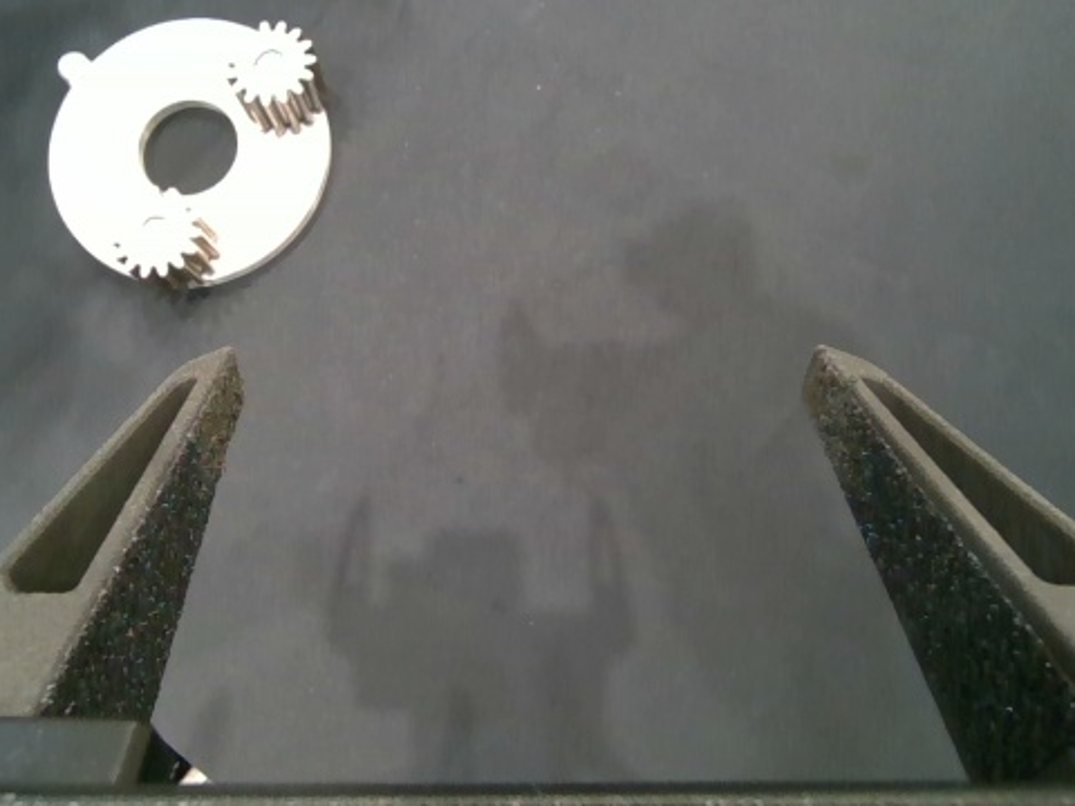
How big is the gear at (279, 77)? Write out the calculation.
Actual size ≈ 4.4 cm
Edge pixels: (246, 111), (312, 45)
Size in the image = √((312 − 246)² + (111 − 45)²) = 93 px
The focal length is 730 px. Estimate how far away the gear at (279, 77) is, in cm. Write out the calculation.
Distance from the camera = focal length × actual size / size in the image = 730 × 4.4 / 93 = 34.5 cm
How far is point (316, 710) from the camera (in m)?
0.320
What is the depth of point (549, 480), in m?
0.331
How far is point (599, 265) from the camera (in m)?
0.345
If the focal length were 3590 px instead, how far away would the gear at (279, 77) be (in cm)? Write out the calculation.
Distance from the camera = focal length × actual size / size in the image = 3590 × 4.4 / 93 = 169.8 cm
